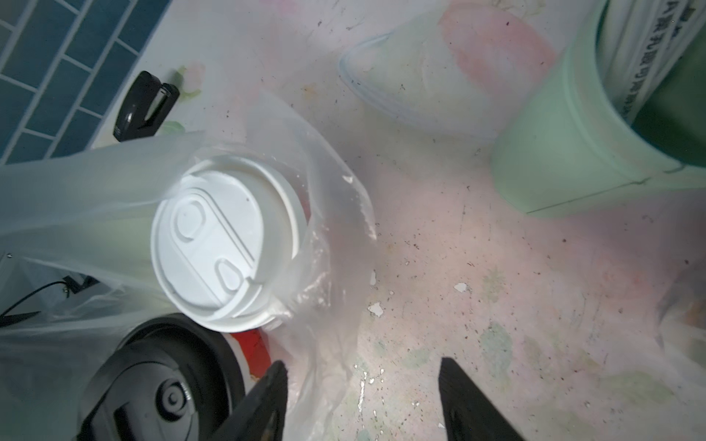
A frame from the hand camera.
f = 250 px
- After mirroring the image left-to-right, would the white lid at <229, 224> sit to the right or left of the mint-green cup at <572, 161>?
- right
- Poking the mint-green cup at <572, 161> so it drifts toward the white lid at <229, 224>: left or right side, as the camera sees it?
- right
